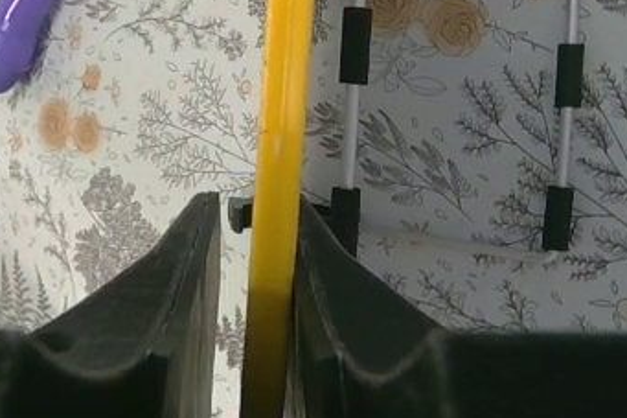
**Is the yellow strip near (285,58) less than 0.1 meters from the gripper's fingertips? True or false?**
true

